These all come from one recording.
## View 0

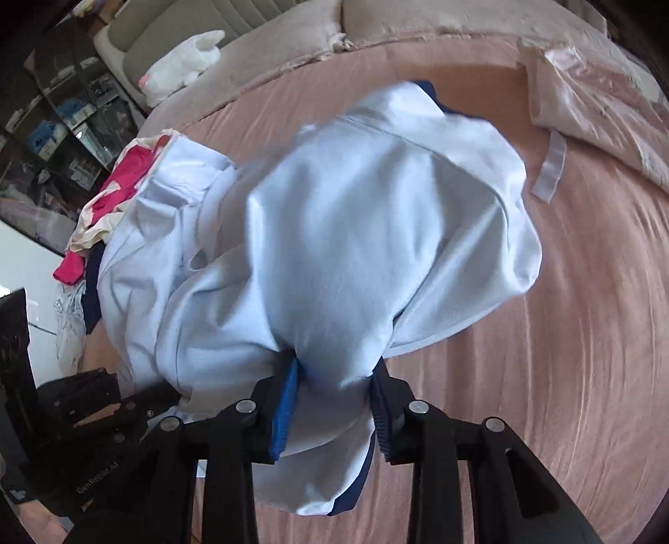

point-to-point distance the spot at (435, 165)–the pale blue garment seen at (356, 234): 5 cm
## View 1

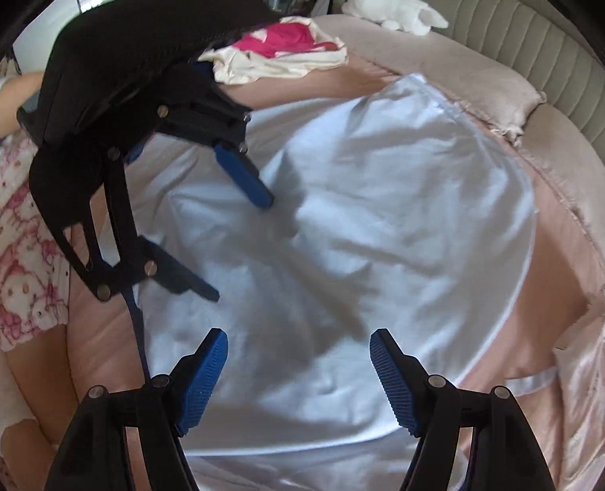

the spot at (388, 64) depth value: 39 cm
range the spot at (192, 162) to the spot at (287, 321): 20 cm
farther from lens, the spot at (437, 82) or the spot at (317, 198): the spot at (437, 82)
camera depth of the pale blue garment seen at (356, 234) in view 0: 9 cm
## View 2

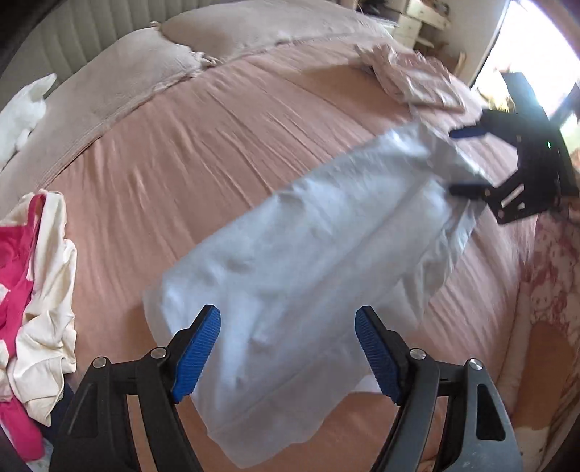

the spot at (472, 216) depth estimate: 19 cm
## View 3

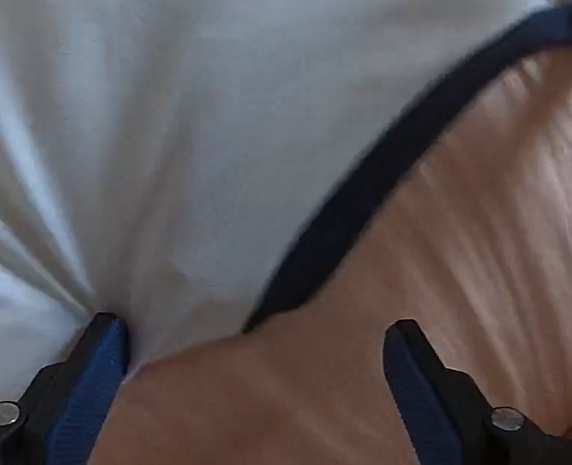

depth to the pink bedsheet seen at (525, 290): 14 cm
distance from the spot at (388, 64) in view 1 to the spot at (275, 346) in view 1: 56 cm
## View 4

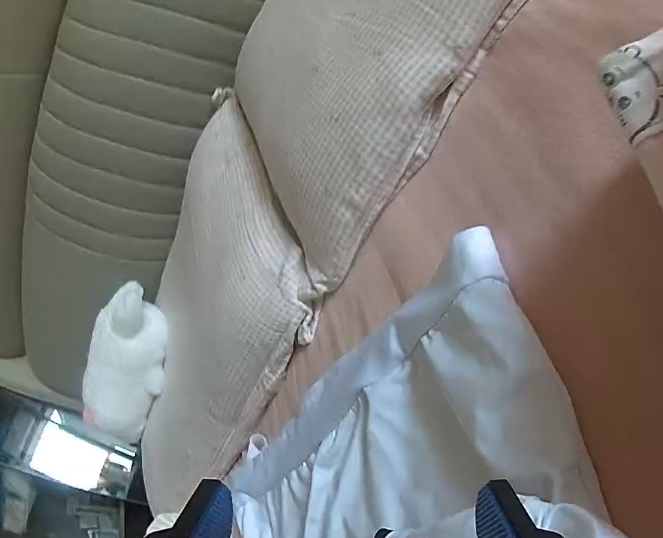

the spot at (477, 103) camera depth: 27 cm
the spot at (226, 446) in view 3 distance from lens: 12 cm
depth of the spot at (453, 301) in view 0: 9 cm
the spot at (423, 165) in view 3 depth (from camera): 12 cm
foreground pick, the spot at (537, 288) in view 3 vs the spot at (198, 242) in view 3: the spot at (198, 242) in view 3
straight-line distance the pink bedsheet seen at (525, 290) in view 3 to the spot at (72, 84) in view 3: 15 cm
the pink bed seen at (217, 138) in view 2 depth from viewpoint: 22 cm
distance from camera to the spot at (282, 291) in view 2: 17 cm
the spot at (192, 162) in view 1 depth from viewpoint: 24 cm
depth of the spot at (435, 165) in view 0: 10 cm
